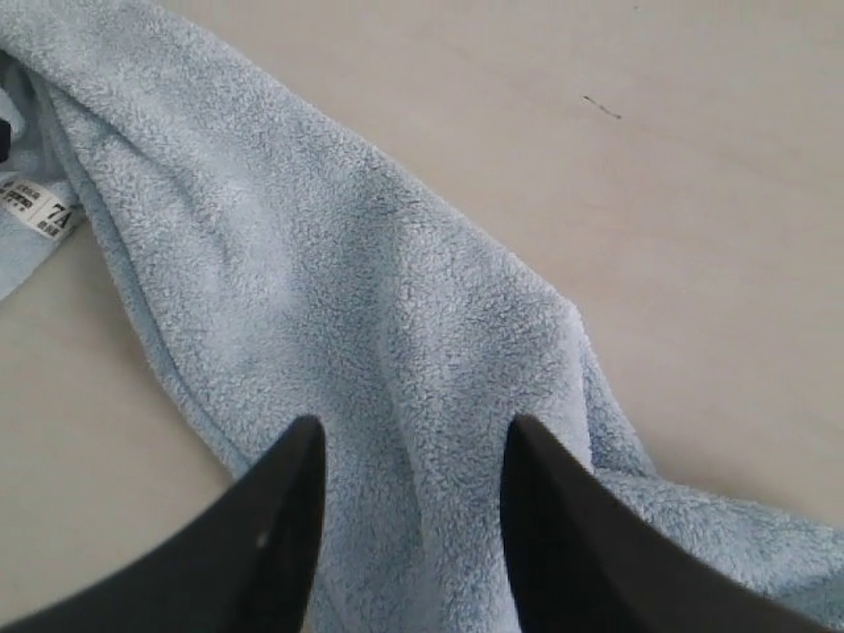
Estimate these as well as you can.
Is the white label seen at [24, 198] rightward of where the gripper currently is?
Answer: No.
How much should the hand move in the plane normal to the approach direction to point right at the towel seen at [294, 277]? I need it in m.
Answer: Left: 0.055 meters, down: 0.029 meters.
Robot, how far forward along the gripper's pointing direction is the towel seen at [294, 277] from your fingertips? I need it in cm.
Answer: Roughly 18.3 centimeters.
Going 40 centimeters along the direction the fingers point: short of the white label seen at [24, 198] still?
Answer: No.
